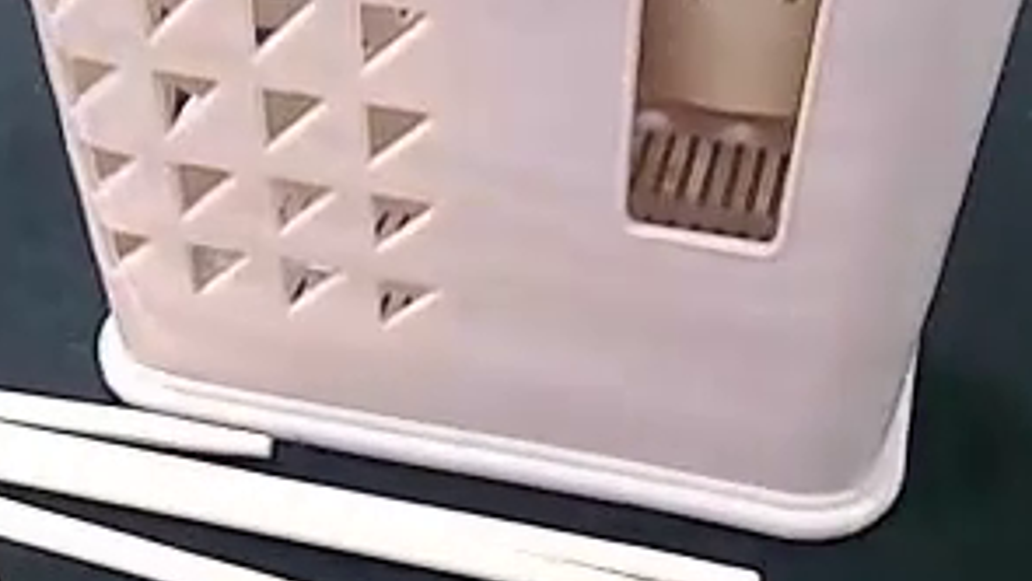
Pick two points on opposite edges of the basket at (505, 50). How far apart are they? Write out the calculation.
True size ≈ 13.8 cm
Edge pixels: (61, 120), (984, 120)
Apparent size = 984 - 61 = 923 px
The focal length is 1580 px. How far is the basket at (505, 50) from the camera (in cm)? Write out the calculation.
Distance from the camera = focal length * true size / apparent size = 1580 * 13.8 / 923 = 23.6 cm
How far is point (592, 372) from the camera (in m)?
0.256
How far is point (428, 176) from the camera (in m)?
0.240
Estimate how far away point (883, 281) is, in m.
0.234
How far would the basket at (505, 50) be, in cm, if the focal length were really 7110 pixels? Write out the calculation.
Distance from the camera = focal length * true size / apparent size = 7110 * 13.8 / 923 = 106.3 cm
